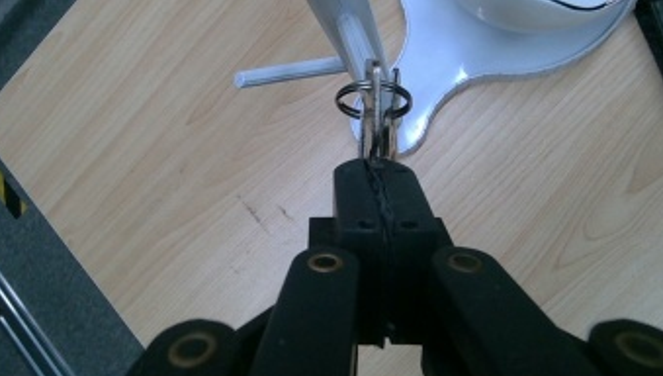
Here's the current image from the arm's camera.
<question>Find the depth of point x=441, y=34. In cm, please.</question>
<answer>31.3 centimetres</answer>
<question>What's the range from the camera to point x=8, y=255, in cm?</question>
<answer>113.4 centimetres</answer>
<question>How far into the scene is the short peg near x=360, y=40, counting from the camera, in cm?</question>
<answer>12.5 centimetres</answer>
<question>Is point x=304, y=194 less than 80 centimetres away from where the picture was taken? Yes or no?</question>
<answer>Yes</answer>
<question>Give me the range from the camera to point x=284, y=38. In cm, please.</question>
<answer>35.2 centimetres</answer>
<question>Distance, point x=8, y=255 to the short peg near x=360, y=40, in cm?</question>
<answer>135.7 centimetres</answer>
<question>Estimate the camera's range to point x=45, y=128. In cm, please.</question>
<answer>39.7 centimetres</answer>
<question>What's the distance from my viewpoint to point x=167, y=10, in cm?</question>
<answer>37.9 centimetres</answer>
